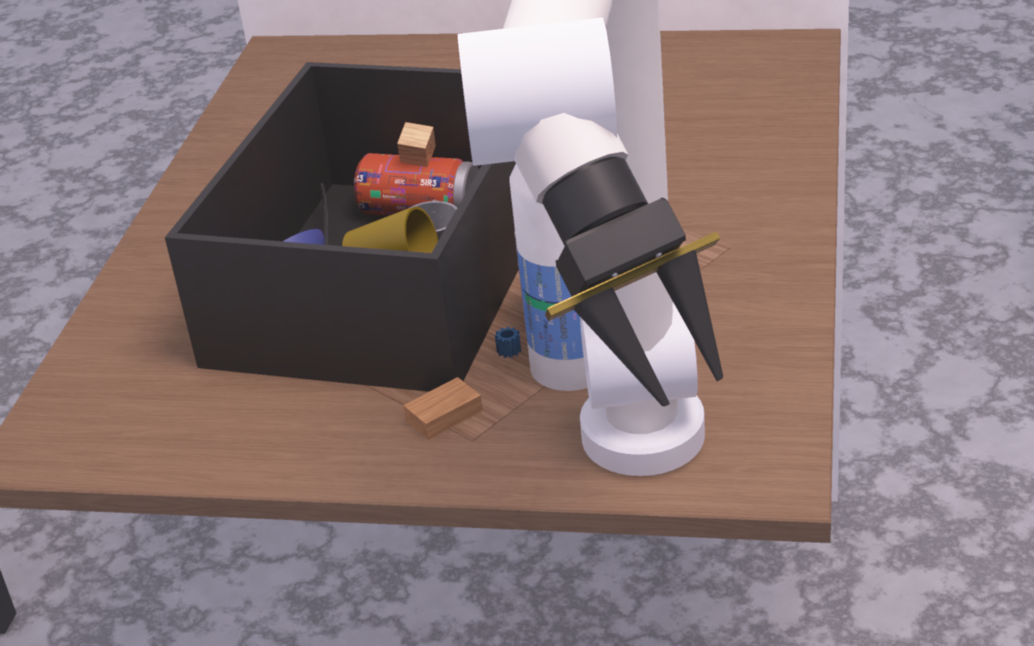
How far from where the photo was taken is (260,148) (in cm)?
193.0

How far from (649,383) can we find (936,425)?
201.2 cm

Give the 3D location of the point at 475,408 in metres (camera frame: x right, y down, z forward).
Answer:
(-0.043, 0.087, 1.728)

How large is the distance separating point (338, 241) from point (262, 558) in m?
1.033

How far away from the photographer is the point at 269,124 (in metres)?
1.947

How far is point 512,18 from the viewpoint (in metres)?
1.190

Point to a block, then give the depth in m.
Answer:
[443, 408], 1.713 m

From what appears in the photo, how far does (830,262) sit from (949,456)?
116.7 cm

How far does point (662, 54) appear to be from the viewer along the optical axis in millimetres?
2363

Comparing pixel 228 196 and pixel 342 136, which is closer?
pixel 228 196

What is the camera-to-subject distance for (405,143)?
198.6 cm

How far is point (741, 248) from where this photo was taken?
1.942 m

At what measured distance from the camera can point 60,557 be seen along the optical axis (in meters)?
2.953

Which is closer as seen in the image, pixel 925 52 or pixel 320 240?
pixel 320 240

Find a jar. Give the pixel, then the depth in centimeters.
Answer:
[409,182], 200.7 centimeters

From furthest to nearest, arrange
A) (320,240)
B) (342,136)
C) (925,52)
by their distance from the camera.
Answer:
(925,52) → (342,136) → (320,240)

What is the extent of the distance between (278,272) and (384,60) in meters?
0.772

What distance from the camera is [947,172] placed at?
372.6 centimetres

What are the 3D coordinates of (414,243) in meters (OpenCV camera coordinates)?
(-0.111, -0.087, 1.836)
